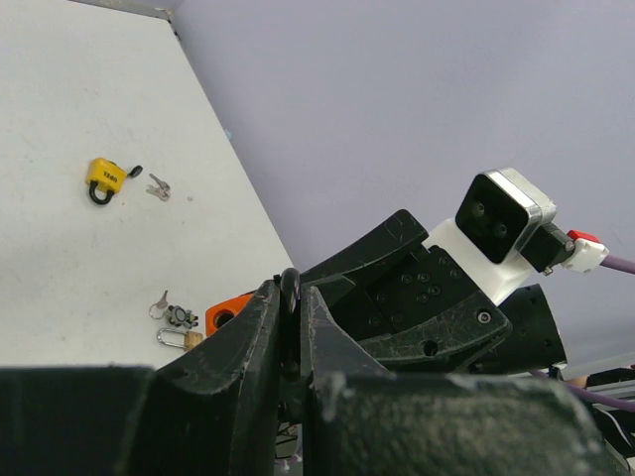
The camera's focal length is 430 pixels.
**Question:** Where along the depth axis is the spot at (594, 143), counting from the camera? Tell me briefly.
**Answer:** That's 67.6 centimeters.

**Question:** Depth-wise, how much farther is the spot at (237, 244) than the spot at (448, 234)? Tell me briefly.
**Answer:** About 55.0 centimeters further away.

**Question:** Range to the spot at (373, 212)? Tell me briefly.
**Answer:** Maybe 86.0 centimeters.

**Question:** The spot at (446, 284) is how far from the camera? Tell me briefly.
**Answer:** Roughly 23.1 centimeters from the viewpoint.

